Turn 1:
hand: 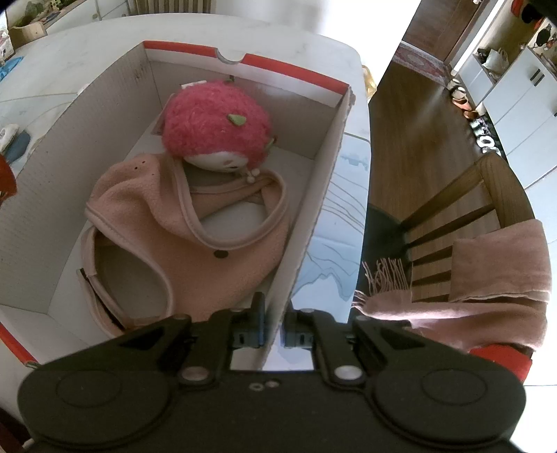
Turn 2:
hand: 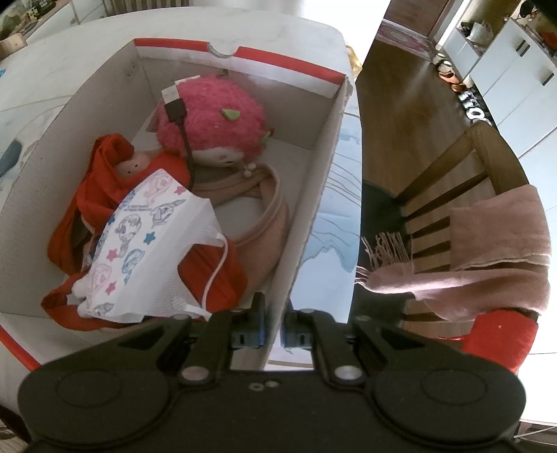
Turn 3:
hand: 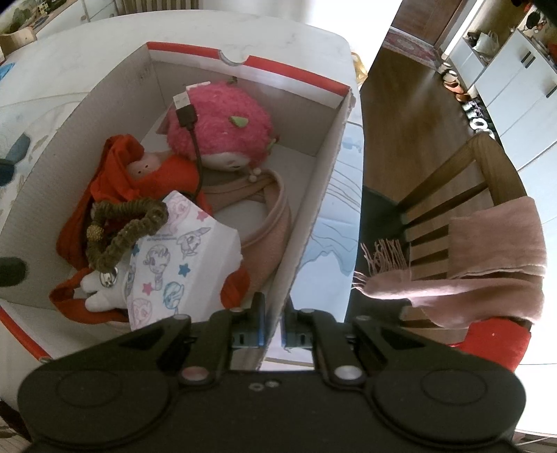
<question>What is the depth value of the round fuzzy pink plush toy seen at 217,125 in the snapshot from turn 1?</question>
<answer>16.6 cm</answer>
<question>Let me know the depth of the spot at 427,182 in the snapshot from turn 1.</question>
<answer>122.7 cm</answer>
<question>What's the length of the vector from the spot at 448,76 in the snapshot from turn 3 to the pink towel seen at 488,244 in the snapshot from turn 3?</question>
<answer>223.8 cm</answer>
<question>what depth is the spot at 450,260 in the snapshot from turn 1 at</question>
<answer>49.3 cm</answer>
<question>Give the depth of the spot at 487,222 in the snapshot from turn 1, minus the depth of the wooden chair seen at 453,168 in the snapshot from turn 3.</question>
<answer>79.1 cm</answer>
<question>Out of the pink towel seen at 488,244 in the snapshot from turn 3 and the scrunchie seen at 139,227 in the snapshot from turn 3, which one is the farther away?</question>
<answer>The pink towel</answer>
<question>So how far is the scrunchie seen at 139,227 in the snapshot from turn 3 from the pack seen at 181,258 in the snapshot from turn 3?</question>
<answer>3.4 cm</answer>
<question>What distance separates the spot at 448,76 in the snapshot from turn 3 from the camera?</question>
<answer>158.7 cm</answer>
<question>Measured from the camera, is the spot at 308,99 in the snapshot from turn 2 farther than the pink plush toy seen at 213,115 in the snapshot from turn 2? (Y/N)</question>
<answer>Y</answer>
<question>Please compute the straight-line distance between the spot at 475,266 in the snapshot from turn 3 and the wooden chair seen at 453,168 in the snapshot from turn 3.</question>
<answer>22.4 cm</answer>
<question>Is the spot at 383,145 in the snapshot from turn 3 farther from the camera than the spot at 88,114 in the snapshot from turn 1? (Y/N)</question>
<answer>Y</answer>
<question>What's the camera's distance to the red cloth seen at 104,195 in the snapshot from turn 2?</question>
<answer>16.4 cm</answer>
